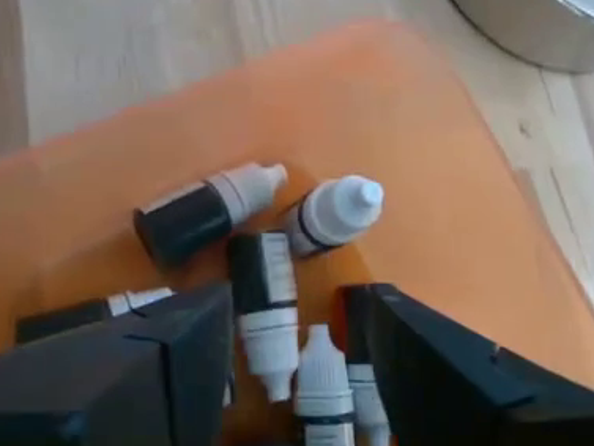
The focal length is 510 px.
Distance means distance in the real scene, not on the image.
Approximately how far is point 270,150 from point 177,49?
46mm

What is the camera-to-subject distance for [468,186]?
0.195 meters

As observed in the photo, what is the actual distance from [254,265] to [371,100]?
0.280ft

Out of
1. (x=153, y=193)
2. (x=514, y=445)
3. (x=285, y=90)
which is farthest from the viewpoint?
(x=285, y=90)

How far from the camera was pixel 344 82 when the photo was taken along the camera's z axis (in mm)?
186

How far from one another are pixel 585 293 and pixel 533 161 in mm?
54

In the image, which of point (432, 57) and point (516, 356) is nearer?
point (516, 356)

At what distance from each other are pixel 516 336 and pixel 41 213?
16.3 cm

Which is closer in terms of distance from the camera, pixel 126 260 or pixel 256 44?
pixel 126 260

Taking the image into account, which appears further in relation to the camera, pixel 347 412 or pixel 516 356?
pixel 347 412

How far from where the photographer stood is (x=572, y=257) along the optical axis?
205mm

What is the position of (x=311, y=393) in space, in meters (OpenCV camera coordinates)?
(0.003, 0.045, 0.135)

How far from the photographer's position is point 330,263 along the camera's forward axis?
16.4 centimetres

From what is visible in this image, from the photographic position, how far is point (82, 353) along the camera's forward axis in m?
0.057

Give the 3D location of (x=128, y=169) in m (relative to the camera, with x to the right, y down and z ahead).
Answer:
(-0.052, -0.016, 0.152)

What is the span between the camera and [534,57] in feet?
0.712

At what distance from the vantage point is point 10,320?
0.432ft

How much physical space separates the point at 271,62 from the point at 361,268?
0.078 m

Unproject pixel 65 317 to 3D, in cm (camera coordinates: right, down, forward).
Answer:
(-5.6, 2.3, 12.0)

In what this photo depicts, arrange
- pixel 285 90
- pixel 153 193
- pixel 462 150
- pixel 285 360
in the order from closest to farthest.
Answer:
pixel 285 360 → pixel 153 193 → pixel 285 90 → pixel 462 150

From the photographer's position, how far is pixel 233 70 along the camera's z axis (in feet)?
0.564

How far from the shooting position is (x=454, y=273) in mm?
184

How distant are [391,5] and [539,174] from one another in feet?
0.291
